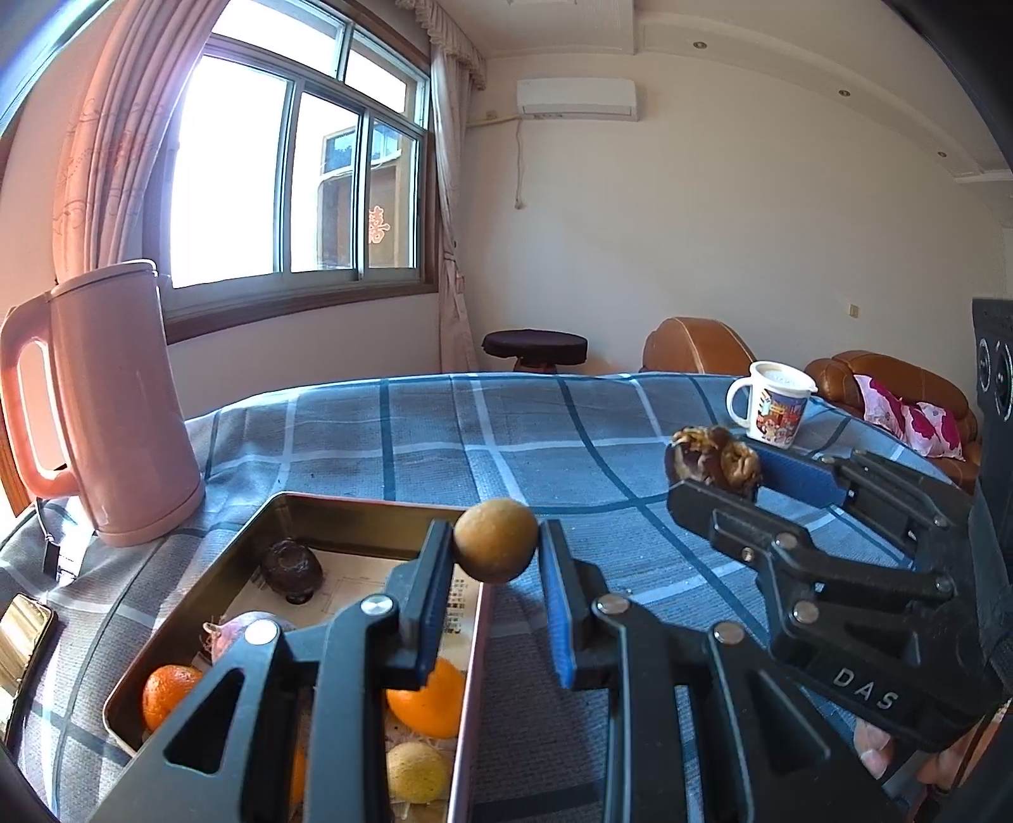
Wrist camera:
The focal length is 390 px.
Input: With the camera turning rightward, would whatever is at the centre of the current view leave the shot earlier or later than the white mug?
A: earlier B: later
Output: A: earlier
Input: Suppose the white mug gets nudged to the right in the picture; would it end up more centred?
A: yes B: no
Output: B: no
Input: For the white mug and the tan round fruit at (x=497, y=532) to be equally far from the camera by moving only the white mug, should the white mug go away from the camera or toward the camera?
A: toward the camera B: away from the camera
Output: A: toward the camera
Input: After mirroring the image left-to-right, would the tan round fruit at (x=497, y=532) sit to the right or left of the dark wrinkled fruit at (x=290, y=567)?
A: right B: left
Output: B: left
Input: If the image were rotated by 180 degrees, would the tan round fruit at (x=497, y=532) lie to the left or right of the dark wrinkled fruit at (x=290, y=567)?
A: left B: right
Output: A: left
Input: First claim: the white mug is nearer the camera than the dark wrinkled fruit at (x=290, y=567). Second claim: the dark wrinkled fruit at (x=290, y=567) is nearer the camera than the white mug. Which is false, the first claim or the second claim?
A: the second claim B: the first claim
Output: B: the first claim
